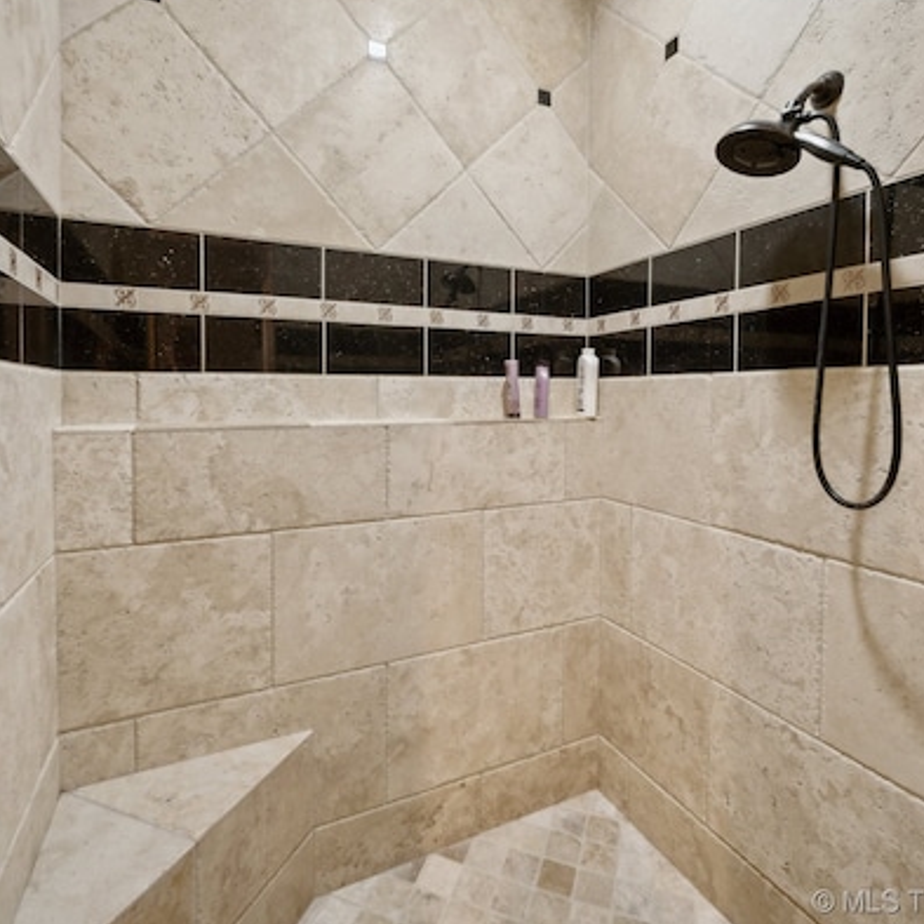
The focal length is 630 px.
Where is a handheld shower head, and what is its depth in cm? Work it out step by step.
Location: (779, 149)
Edges: (718, 146), (866, 163)
Size in the image = sqrt((866 - 718)^2 + (163 - 146)^2) = 149 px
Physical size: about 24.3 cm
Distance = focal length * physical size / size in the image = 630 * 24.3 / 149 = 102.7 cm
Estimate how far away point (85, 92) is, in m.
1.126
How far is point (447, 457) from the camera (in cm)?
137.6
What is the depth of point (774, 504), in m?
1.152
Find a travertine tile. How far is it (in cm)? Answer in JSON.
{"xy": [856, 433], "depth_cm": 102.3}
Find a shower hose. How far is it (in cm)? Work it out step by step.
Location: (889, 339)
Edges: (833, 118), (866, 509)
Size in the image = sqrt((866 - 833)^2 + (509 - 118)^2) = 392 px
Physical size: about 58.0 cm
Distance = focal length * physical size / size in the image = 630 * 58.0 / 392 = 93.2 cm
